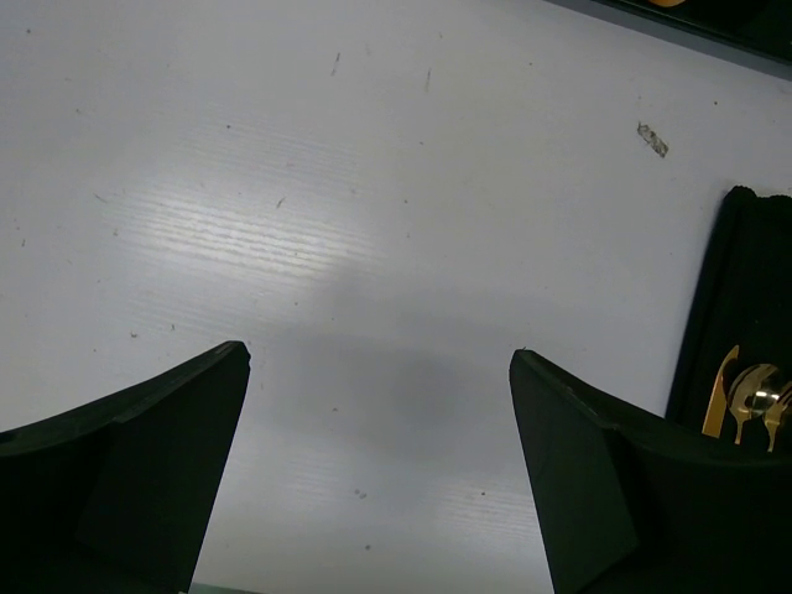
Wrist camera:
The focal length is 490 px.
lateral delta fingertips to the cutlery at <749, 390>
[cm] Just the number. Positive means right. 26.8
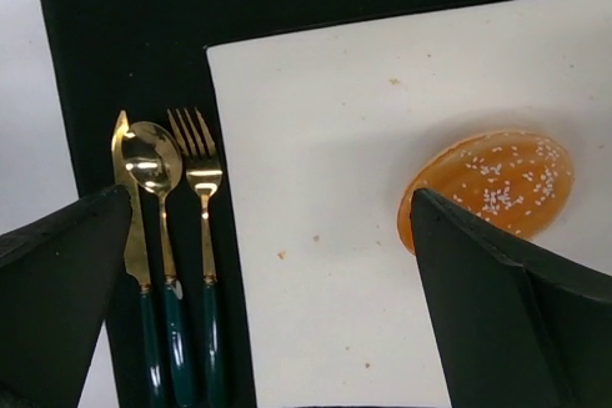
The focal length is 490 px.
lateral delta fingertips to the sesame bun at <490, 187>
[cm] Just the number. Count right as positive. 9.3
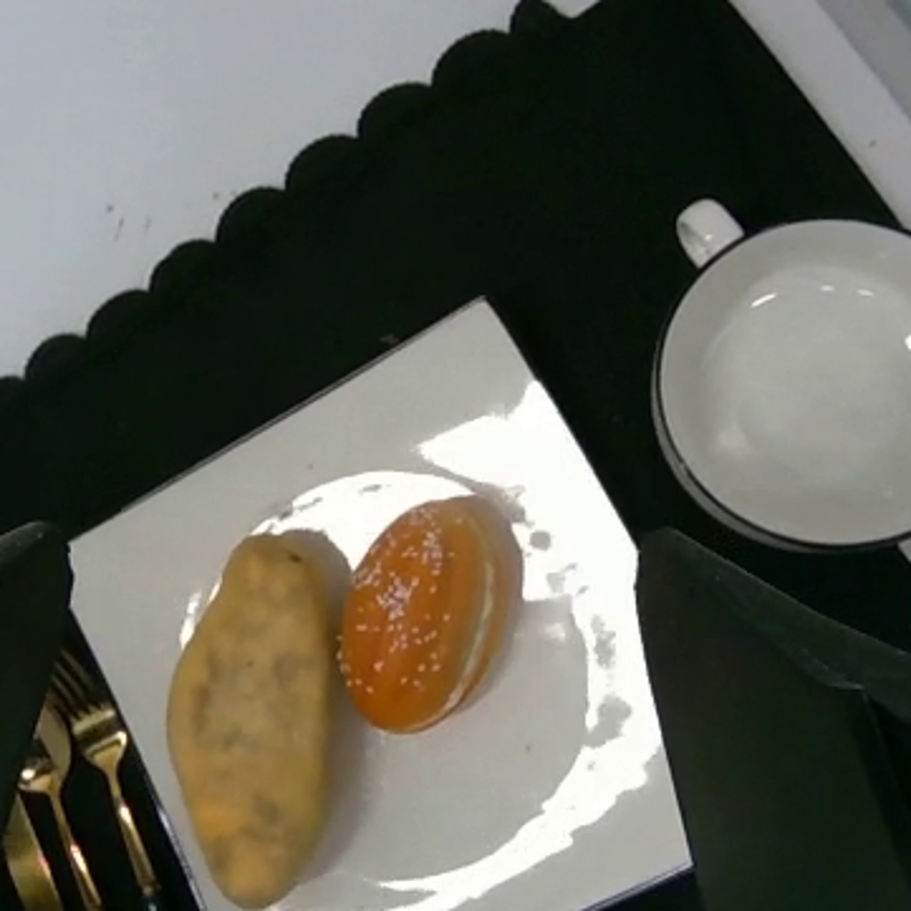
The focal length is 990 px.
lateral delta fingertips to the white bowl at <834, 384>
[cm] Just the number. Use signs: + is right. 15.9
